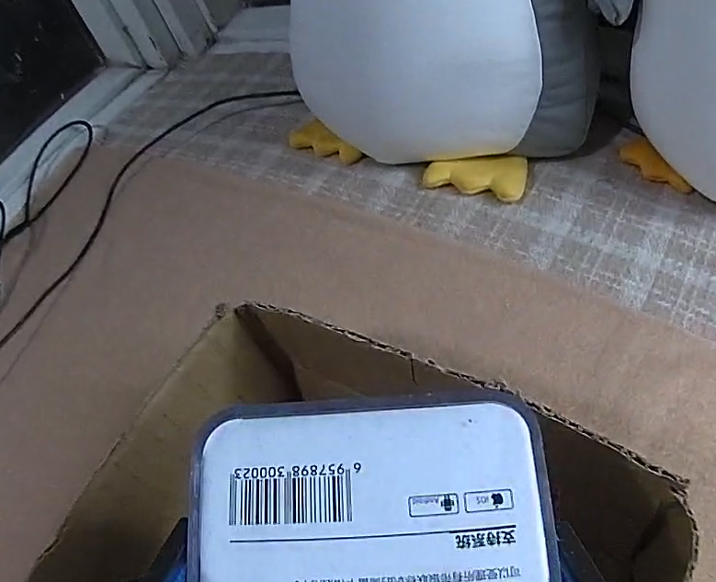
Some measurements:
<question>Is the surface at (112, 324) nearer than 0.4 meters to the camera or not? Write 1 for yes and 0 for no.</question>
<answer>1</answer>
<question>Measure the surface at (331, 412) to the surface at (91, 409), straight line. Reply in plain English.</question>
<answer>The direct distance between the surface at (331, 412) and the surface at (91, 409) works out to 0.222 meters.</answer>
<question>The surface at (460, 283) and the surface at (331, 412): which one is nearer to the camera? Reply in plain English.</question>
<answer>The surface at (460, 283) and the surface at (331, 412) differ in depth, and the closer of them is the surface at (331, 412).</answer>
<question>Of the surface at (465, 230) and the surface at (462, 409), which sits deeper in the scene? Reply in plain English.</question>
<answer>Of the pair the surface at (465, 230) and the surface at (462, 409), the one farther out is the surface at (465, 230).</answer>
<question>The surface at (91, 409) is how far from the camera? Reply in plain English.</question>
<answer>In this image, the depth of the surface at (91, 409) is roughly 0.272 meters.</answer>
